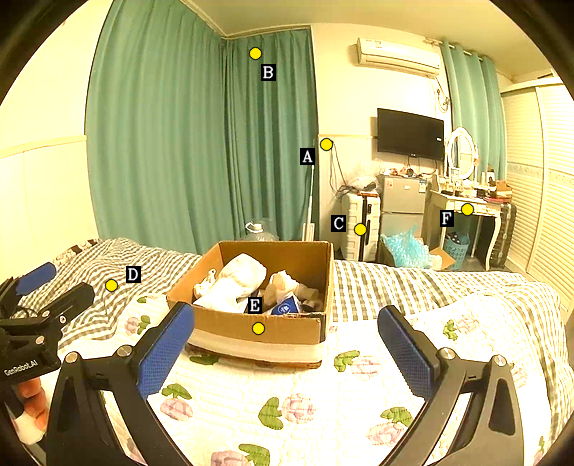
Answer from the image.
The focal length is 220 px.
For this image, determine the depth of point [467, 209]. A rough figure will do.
143 cm.
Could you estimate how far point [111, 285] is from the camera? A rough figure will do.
40 cm.
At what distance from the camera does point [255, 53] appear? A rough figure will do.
169 cm.
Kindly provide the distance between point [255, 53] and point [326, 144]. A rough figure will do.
130 cm.
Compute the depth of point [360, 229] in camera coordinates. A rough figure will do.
171 cm.
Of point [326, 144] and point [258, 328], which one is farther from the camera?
Point [326, 144].
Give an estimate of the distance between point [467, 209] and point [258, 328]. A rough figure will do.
204 cm.
